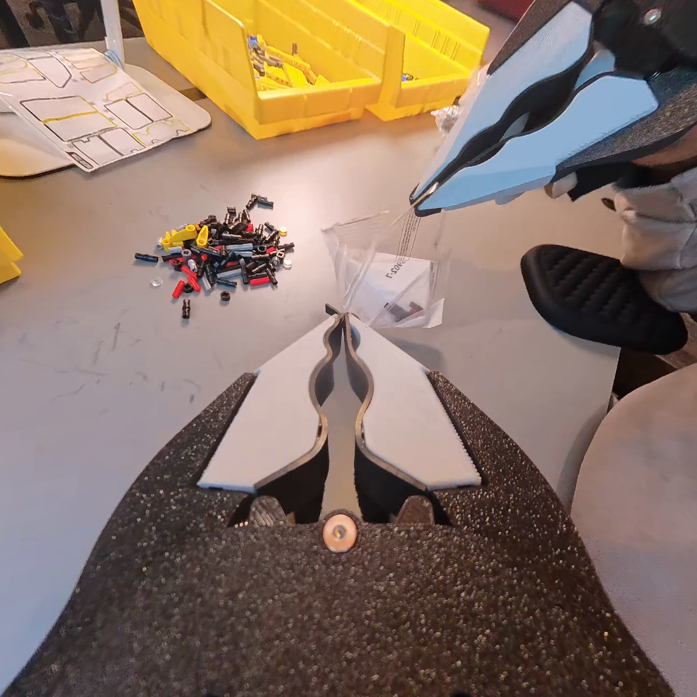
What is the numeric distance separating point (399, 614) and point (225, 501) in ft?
0.126

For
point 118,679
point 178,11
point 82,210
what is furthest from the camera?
point 178,11

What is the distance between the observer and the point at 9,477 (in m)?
0.157

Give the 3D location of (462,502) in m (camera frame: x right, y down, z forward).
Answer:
(0.024, 0.032, 0.061)

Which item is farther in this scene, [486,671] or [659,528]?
[659,528]

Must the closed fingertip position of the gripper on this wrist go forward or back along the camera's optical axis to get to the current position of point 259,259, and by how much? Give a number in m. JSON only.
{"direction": "forward", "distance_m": 0.107}

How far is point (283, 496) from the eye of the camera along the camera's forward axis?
6.7 centimetres

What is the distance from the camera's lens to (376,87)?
0.400m

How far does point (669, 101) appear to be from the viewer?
121mm

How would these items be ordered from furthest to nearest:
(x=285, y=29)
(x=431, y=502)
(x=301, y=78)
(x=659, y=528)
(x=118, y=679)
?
(x=285, y=29)
(x=301, y=78)
(x=659, y=528)
(x=431, y=502)
(x=118, y=679)

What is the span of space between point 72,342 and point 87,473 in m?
0.091

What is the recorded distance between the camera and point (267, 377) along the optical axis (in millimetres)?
95

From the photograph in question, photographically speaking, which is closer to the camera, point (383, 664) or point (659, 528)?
point (383, 664)

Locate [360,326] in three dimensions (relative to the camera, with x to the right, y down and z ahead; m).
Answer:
(0.005, -0.009, 0.123)

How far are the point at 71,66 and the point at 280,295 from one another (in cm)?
35.3

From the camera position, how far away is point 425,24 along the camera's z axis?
1.668 feet

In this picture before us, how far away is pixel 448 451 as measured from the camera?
0.235ft

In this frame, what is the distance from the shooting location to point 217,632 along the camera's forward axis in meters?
0.041

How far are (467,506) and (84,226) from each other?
338 millimetres

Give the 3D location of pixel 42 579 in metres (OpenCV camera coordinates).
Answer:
(-0.147, 0.111, 0.141)

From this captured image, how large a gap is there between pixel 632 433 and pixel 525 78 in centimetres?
22.5

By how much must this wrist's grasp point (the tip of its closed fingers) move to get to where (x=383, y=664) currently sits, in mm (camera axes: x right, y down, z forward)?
(5, 56, -114)

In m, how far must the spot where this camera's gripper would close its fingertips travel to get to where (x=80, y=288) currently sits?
0.212

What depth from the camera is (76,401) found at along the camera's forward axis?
0.181 metres

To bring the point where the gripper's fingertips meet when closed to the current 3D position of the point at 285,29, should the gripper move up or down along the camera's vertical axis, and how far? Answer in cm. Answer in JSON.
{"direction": "up", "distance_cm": 48.9}

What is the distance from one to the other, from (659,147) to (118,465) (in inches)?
12.35

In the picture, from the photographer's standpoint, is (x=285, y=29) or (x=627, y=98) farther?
(x=285, y=29)
